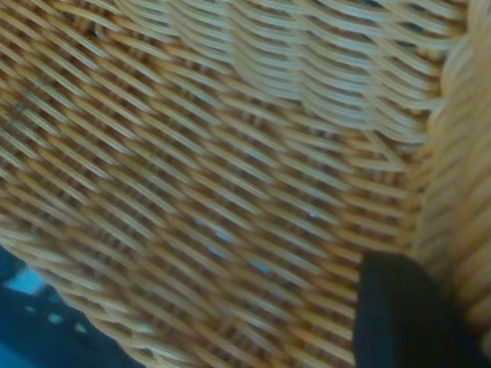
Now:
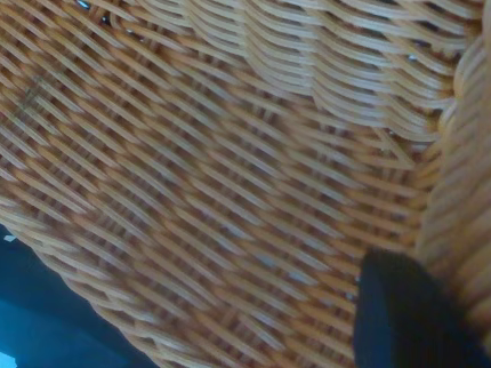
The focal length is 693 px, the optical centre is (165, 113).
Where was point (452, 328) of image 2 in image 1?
on the gripper
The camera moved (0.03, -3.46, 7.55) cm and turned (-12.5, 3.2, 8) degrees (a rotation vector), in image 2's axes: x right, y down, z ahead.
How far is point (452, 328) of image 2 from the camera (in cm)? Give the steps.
Same point in image 1: it moves with the camera, so can't triangulate
Depth by eye ≈ 9.3 cm
